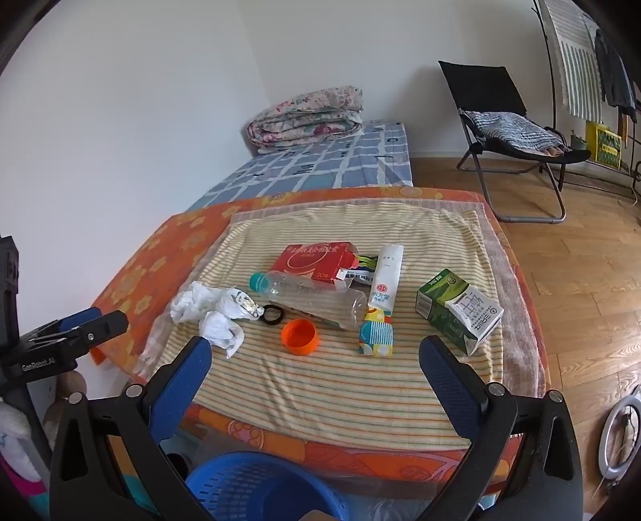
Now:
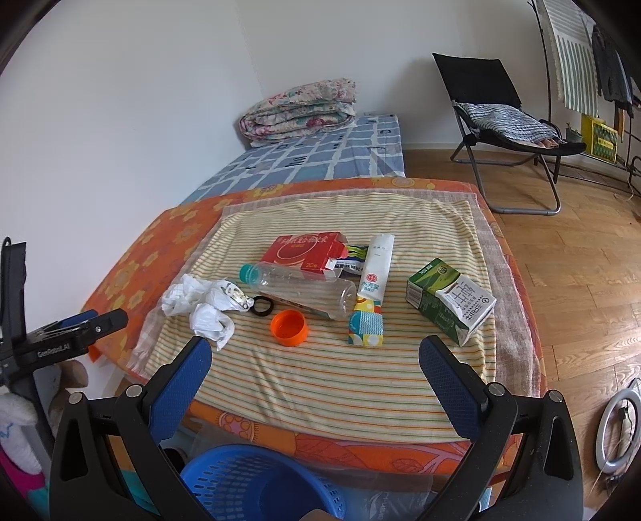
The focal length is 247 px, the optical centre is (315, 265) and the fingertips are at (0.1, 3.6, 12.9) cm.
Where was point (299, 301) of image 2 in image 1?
[310, 310]
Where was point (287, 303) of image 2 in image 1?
[298, 312]
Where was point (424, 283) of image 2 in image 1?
[434, 293]
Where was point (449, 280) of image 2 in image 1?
[458, 291]
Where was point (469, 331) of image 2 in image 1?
[478, 341]
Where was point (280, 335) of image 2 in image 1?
[290, 344]
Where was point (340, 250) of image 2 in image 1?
[350, 260]
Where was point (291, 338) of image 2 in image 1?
[301, 347]
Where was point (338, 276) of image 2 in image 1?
[348, 286]
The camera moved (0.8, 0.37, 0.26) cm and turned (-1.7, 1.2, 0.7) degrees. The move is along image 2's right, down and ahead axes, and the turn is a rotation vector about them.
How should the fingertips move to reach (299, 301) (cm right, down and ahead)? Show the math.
Match in image 1: (310, 310)
Lens distortion: small
Without the rotation = (310, 310) rotated by (1.7, -1.2, -0.7) degrees = (305, 303)
Parallax in x = 305 - 299 = 6 px, too small to triangulate
Estimated depth: about 33.1 cm
Right of the camera = (x - centre x) * depth / focal length = (299 - 315) * 33.1 / 247 = -2.1 cm
Down from the camera = (y - centre y) * depth / focal length = (301 - 265) * 33.1 / 247 = 4.8 cm
From the fingertips = (right, down, depth) - fingertips = (-2.1, 4.8, 33.1) - (0.1, 3.6, 12.9) = (-2.2, 1.2, 20.2) cm
Between the fingers? no
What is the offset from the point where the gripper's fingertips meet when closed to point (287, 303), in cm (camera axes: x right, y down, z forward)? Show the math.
Match in image 1: (298, 312)
Lens distortion: small
Without the rotation = (298, 312) rotated by (1.7, -1.2, -0.7) degrees = (293, 305)
Parallax in x = 293 - 287 = 6 px, too small to triangulate
Estimated depth: about 34.0 cm
Right of the camera = (x - centre x) * depth / focal length = (287 - 315) * 34.0 / 247 = -3.9 cm
Down from the camera = (y - centre y) * depth / focal length = (303 - 265) * 34.0 / 247 = 5.2 cm
From the fingertips = (right, down, depth) - fingertips = (-3.9, 5.2, 34.0) - (0.1, 3.6, 12.9) = (-4.0, 1.6, 21.1) cm
Between the fingers? no
